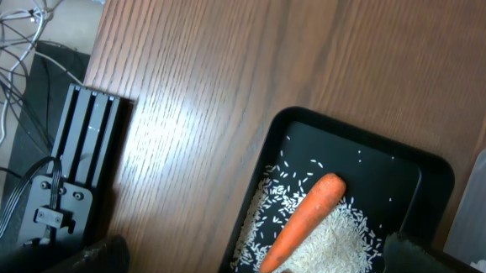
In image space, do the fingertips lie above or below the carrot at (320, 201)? below
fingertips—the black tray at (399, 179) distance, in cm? around 25.7 cm
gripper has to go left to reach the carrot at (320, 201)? no
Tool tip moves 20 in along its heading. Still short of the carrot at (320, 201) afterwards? no
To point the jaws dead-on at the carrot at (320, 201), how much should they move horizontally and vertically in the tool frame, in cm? 6.5 cm right, then 9.5 cm down
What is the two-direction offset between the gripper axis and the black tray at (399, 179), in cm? 15.8 cm right, then 8.6 cm down
